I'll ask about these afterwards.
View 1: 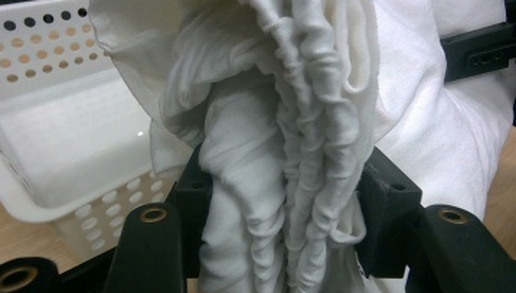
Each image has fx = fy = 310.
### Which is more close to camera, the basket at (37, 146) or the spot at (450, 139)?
The spot at (450, 139)

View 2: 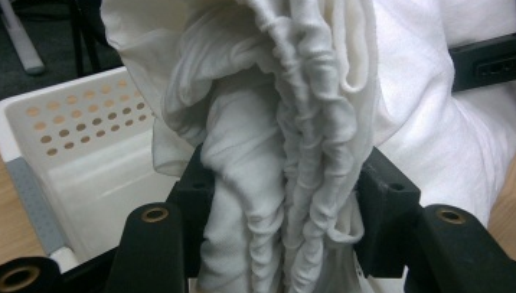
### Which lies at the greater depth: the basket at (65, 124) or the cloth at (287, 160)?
The basket

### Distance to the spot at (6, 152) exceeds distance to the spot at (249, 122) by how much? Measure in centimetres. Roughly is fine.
12 cm

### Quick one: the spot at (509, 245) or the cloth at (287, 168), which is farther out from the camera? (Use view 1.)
The spot at (509, 245)

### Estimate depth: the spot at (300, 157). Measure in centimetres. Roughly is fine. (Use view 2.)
8 cm

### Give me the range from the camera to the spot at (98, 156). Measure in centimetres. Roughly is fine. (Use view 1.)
27 cm

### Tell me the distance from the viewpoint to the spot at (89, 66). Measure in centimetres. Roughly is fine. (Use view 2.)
120 cm

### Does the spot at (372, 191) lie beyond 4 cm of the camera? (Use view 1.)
Yes

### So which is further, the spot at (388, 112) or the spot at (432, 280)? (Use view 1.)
The spot at (388, 112)

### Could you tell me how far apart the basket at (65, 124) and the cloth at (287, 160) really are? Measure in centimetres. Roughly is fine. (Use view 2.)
26 cm

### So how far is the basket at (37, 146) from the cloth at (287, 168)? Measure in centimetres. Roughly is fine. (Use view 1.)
27 cm

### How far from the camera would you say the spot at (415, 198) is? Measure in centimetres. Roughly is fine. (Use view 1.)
7 cm

